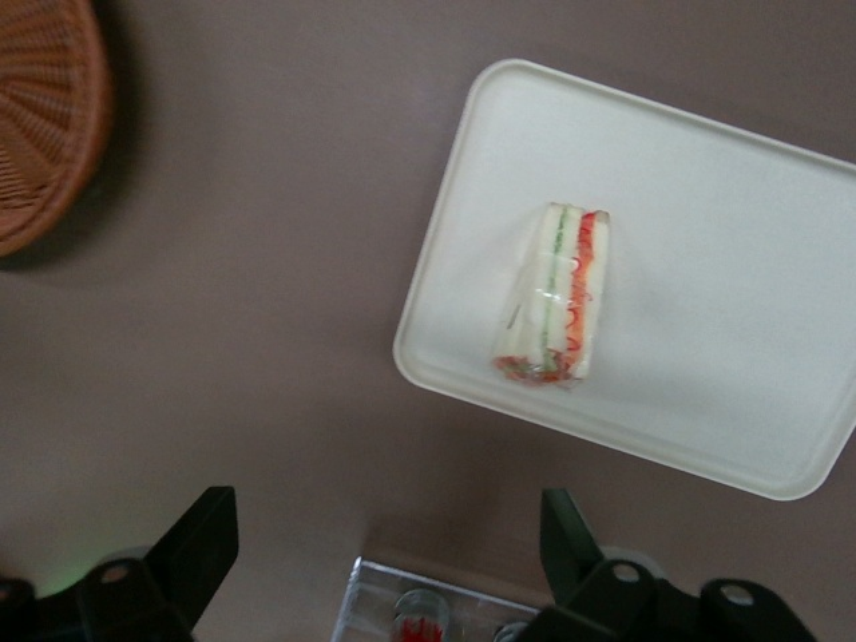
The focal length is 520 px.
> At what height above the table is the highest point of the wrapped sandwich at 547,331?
Approximately 9.2cm
